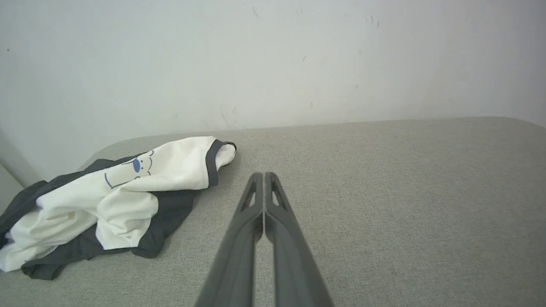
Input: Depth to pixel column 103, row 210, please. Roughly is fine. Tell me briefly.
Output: From where the picture was taken, pixel column 103, row 210 is about 22 cm away.
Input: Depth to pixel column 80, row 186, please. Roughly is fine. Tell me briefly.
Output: From where the picture was taken, pixel column 80, row 186 is about 23 cm away.
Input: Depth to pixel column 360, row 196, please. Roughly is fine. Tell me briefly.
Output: From where the picture was taken, pixel column 360, row 196 is about 29 cm away.
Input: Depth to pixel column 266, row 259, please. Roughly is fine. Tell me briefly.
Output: From where the picture was taken, pixel column 266, row 259 is about 23 cm away.
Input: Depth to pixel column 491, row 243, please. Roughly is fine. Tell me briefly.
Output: From where the picture was taken, pixel column 491, row 243 is about 23 cm away.
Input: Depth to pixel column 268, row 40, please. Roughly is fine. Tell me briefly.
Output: From where the picture was taken, pixel column 268, row 40 is about 52 cm away.
